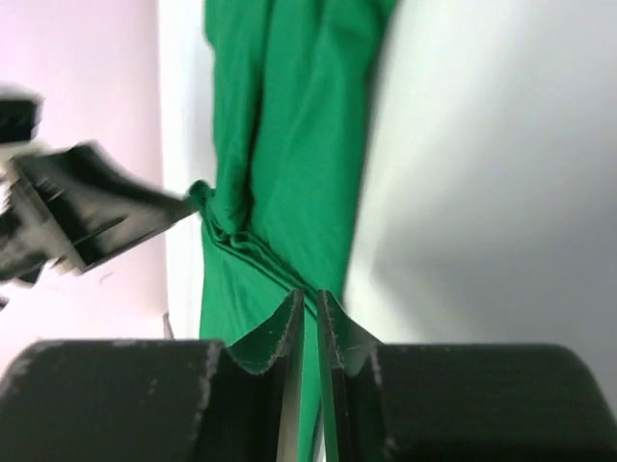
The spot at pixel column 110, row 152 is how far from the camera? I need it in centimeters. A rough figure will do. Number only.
72
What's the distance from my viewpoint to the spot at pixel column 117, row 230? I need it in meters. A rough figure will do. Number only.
0.31
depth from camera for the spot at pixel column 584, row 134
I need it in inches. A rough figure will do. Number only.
4
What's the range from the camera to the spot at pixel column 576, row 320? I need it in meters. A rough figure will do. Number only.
0.11
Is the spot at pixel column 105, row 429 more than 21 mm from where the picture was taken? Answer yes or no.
yes
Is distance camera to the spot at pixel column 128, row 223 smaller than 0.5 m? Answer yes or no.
yes
